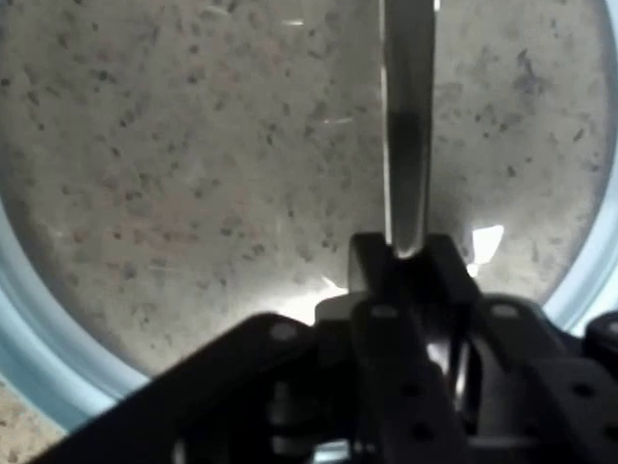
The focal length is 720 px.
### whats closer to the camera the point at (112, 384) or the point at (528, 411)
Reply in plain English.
Out of the point at (112, 384) and the point at (528, 411), closest to the camera is the point at (528, 411).

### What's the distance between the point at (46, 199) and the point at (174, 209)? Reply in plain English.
The point at (46, 199) and the point at (174, 209) are 32 mm apart.

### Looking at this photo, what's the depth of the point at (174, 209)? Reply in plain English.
From the viewpoint of this photo, the point at (174, 209) is 179 mm away.

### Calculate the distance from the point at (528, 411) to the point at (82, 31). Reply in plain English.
Measured in 3D, the distance from the point at (528, 411) to the point at (82, 31) is 131 mm.

